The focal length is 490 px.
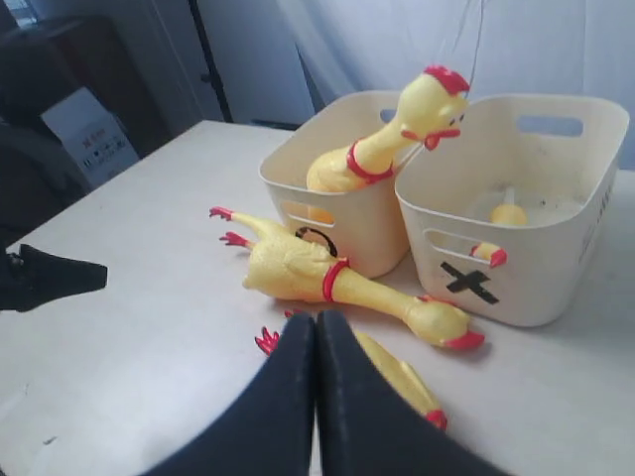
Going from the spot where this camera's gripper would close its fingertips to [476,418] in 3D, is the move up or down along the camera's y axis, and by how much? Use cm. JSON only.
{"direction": "down", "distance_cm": 14.2}

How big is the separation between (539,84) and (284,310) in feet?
1.76

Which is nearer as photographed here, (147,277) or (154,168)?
(147,277)

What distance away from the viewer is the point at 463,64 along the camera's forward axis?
33.17 inches

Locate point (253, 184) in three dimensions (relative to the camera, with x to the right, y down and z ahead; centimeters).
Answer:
(-10.8, -5.8, 85.0)

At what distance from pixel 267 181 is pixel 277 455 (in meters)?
0.50

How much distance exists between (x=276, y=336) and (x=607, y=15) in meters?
0.60

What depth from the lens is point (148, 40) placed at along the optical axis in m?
1.57

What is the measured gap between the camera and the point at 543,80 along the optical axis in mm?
766

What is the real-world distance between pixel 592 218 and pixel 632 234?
13.5 cm

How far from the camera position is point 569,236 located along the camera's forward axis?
414 mm

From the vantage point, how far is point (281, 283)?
0.55 meters

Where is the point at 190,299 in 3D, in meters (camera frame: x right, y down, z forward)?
(-0.164, 0.108, 0.646)

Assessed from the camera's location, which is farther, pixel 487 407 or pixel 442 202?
pixel 442 202

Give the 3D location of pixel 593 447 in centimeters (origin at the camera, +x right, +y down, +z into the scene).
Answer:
(21.8, 18.0, 38.6)

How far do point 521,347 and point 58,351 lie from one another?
0.55 meters

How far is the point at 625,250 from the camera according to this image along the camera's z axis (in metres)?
0.54

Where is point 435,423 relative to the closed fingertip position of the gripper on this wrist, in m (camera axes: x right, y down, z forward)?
(0.096, 0.132, 0.271)

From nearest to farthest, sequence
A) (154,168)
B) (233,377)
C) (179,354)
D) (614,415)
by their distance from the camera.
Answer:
(614,415) → (233,377) → (179,354) → (154,168)

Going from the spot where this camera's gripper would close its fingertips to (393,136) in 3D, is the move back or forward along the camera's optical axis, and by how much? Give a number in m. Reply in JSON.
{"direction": "forward", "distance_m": 0.313}

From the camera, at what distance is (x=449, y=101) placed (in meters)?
0.37

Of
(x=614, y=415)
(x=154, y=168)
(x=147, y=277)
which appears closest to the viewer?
(x=614, y=415)

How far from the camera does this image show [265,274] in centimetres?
55.8

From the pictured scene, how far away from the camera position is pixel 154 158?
3.418 feet

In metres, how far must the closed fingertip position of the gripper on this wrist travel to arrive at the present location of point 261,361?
0.44

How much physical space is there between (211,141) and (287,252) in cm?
56.4

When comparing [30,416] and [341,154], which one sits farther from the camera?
[30,416]
